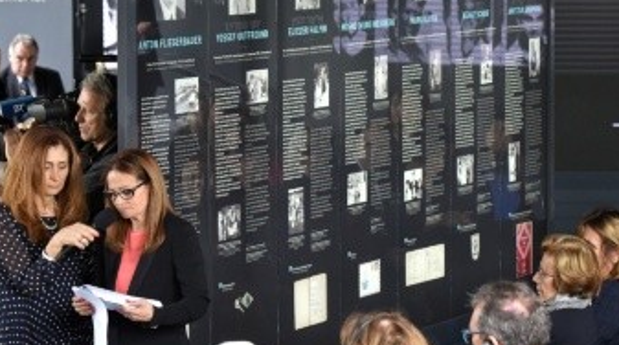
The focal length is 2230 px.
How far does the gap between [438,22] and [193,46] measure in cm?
239

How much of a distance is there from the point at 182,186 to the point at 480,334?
308cm

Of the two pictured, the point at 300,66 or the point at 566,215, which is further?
the point at 566,215

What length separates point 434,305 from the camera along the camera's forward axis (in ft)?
37.0

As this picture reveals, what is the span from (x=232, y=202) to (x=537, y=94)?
317cm

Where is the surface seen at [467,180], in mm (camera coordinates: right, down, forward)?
(812, 42, 11462)

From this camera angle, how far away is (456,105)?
11.3 m

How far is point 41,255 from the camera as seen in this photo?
7.87 m

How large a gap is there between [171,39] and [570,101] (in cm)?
512

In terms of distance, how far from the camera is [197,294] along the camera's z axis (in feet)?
25.9

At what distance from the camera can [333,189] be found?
10265 millimetres

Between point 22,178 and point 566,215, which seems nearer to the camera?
point 22,178

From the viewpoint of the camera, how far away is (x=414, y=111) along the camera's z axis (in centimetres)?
1089

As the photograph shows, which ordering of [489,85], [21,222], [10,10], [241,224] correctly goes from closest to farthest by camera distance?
[21,222] → [241,224] → [489,85] → [10,10]

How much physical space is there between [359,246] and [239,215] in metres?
1.19

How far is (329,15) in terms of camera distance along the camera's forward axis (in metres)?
10.1

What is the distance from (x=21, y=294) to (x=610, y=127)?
20.6ft

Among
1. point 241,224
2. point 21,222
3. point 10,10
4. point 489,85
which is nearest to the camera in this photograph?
point 21,222

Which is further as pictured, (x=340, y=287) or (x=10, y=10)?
(x=10, y=10)

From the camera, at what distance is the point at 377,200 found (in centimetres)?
1064

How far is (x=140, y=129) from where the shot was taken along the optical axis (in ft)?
28.4

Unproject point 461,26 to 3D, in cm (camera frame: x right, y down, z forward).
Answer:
(77, -74, 1129)

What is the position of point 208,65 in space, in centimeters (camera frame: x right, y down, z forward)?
(-41, -44, 911)
